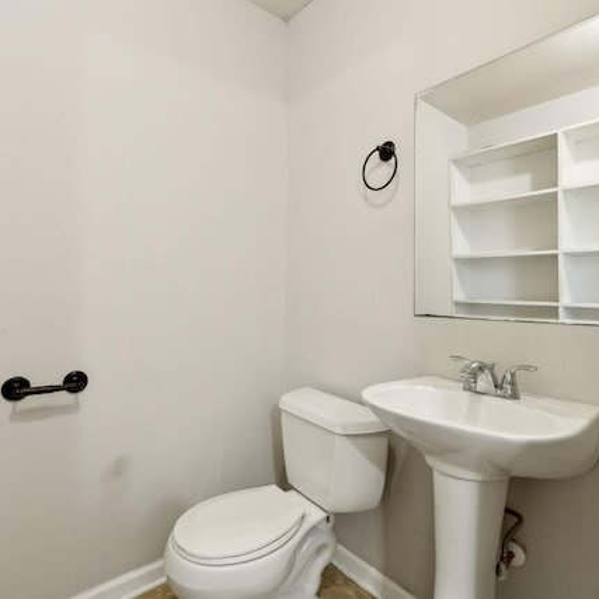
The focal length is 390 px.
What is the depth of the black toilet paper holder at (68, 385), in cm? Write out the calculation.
Endpoints: (0, 390), (88, 381)
Actual size ≈ 27.3 cm
Size in the image = √((88 - 0)² + (390 - 381)²) = 88 px
Depth = focal length × actual size / size in the image = 390 × 27.3 / 88 = 121.0 cm
